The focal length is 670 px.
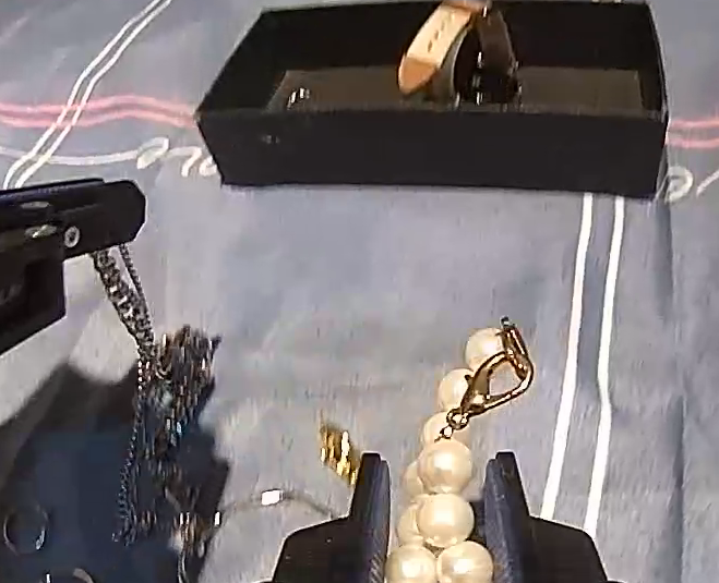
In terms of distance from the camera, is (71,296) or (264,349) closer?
(264,349)

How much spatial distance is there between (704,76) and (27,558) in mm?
355

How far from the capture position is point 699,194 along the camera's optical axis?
0.243 m

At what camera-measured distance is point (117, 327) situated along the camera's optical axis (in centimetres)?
26.8

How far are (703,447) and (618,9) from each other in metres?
0.211

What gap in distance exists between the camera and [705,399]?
0.192m

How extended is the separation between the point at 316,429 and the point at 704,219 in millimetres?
165

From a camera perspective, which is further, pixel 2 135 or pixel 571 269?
pixel 2 135

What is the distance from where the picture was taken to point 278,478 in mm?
211

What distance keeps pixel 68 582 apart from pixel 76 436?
0.058 m

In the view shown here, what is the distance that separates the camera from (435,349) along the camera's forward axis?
230 millimetres

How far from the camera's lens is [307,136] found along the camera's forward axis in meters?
0.276

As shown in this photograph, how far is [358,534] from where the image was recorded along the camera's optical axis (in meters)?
0.092

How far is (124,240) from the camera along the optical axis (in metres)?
0.190

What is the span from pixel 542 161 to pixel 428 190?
0.169 feet

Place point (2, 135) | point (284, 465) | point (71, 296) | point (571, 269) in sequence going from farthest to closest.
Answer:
point (2, 135) > point (71, 296) > point (571, 269) > point (284, 465)

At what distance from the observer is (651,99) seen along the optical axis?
256mm

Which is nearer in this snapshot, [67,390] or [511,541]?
[511,541]

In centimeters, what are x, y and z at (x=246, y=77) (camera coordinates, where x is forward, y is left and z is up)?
(32.4, 5.9, 10.7)

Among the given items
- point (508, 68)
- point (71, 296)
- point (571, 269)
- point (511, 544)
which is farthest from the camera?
point (508, 68)

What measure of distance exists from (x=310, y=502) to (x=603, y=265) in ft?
0.443

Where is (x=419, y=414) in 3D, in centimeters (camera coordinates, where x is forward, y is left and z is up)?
(21.5, -1.9, -4.0)

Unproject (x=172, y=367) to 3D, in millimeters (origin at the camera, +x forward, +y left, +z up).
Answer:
(247, 71, -28)
